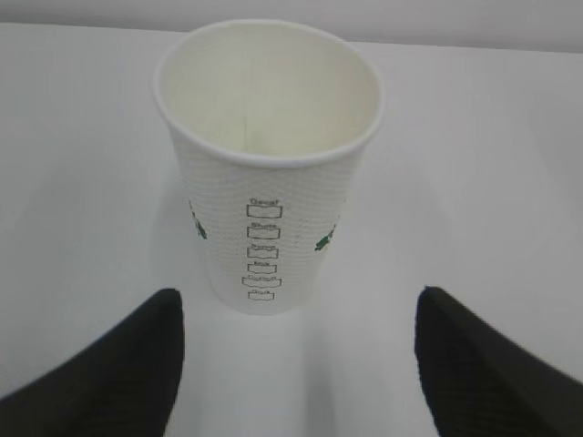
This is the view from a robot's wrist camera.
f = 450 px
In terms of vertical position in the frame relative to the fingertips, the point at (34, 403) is further down.
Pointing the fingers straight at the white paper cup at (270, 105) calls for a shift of 0.5 in left and 1.6 in up.
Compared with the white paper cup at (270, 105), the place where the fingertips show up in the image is lower.
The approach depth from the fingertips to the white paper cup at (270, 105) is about 4.6 in.
